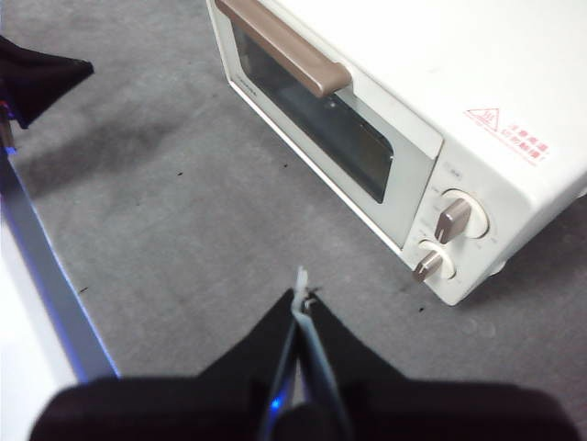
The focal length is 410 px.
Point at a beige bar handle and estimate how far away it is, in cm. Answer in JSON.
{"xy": [323, 77], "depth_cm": 26.8}
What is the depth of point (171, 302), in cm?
40.6
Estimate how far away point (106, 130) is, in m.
0.51
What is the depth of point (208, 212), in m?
0.45
